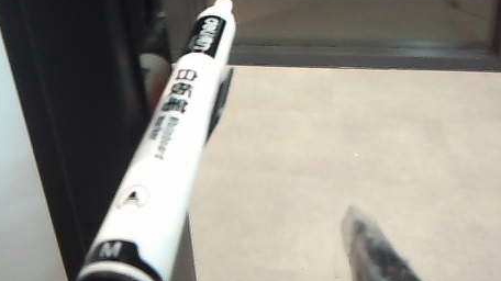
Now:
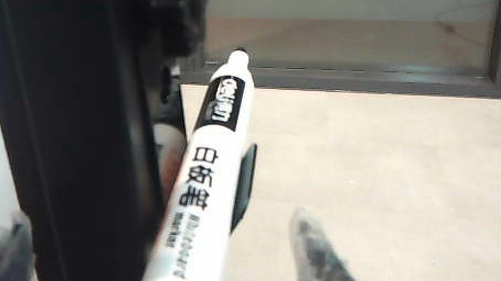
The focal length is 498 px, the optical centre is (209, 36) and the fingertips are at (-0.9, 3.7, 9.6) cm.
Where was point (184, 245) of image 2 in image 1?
[164, 137]
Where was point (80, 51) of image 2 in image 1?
out of view
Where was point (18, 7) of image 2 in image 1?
out of view
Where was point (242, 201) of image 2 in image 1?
[218, 110]
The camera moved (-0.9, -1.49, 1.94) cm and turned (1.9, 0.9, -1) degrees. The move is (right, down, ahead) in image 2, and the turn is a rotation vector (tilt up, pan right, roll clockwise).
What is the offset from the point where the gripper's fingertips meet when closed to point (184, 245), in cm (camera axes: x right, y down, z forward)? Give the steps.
Match in image 1: (164, 137)
Lens distortion: small
With the camera's turn undone = (164, 137) rotated by (-1.9, -0.9, 1) degrees = (154, 154)
Shift in y = 154 - 245 = -91 px
Pixels from centre = 154 - 36 = 118 px
Depth = (focal length · move down - pixels from centre · move ahead) / shift = (498 · (-1.49) - 118 · 1.94) / (-91) = (-742.02 - 228.92) / (-91) = -970.94 / (-91) = 10.7 cm
Right of the camera = (x - centre x) · depth / focal length = (184 - 209) · 10.7 / 498 = -0.5 cm
Down from the camera = (y - centre y) · depth / focal length = (245 - 36) · 10.7 / 498 = 4.5 cm
Offset = (right, down, depth) - fingertips = (-0.5, 4.5, 10.7) - (-0.9, 3.7, 9.6) = (0.4, 0.8, 1.1) cm
Between the fingers? maybe
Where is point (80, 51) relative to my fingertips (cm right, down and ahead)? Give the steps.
Match in image 1: out of view, so can't triangulate
Depth by eye ≈ 9.8 cm
Right of the camera = (x - centre x) · depth / focal length = (80 - 209) · 9.8 / 498 = -2.5 cm
Down from the camera = (y - centre y) · depth / focal length = (51 - 36) · 9.8 / 498 = 0.3 cm
Offset = (right, down, depth) - fingertips = (-2.5, 0.3, 9.8) - (-0.9, 3.7, 9.6) = (-1.6, -3.4, 0.2) cm
Between the fingers? no
